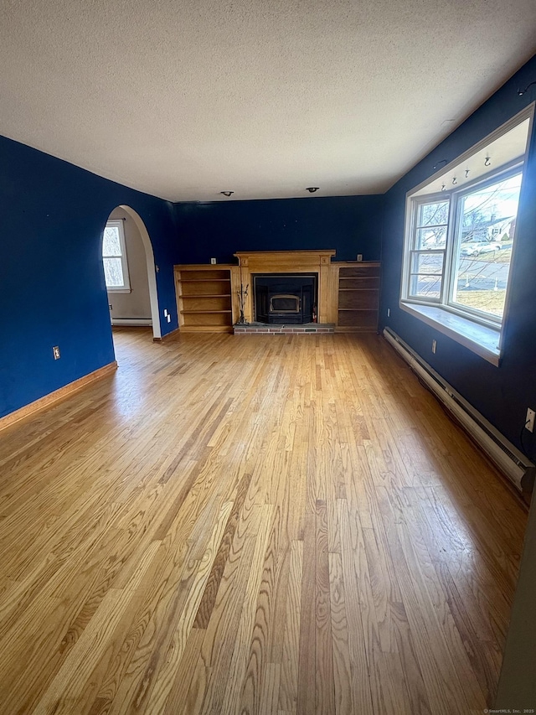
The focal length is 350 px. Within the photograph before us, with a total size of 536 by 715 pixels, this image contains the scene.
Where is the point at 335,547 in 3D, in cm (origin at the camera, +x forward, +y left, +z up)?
(156, -30, -84)

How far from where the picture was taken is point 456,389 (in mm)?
2891

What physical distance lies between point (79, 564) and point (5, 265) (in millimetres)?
2513

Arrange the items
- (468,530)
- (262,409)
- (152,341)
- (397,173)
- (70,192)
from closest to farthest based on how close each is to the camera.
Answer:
(468,530)
(262,409)
(70,192)
(397,173)
(152,341)

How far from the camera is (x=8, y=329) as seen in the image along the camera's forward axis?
2918 mm

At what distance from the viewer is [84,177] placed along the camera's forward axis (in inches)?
151

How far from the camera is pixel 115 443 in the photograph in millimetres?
2553

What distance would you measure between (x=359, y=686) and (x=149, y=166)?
4.37 metres

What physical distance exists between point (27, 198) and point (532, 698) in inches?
161

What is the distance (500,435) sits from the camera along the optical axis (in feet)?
7.08

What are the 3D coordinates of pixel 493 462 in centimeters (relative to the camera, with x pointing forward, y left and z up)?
(215, -137, -64)

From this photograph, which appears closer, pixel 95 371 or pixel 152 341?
pixel 95 371

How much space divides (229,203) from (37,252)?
12.9 feet

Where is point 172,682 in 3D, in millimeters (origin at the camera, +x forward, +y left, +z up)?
(1072, 288, -985)

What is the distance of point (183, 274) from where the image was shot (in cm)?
657

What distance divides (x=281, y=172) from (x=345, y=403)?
290 cm

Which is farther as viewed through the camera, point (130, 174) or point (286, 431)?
point (130, 174)

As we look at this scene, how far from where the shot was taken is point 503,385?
2156 millimetres

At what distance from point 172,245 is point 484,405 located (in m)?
5.67

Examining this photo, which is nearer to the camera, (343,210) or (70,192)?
(70,192)

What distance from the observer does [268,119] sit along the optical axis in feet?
8.50

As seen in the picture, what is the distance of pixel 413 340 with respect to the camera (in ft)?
13.9

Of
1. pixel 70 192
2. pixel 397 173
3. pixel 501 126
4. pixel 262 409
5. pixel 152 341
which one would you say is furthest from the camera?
pixel 152 341
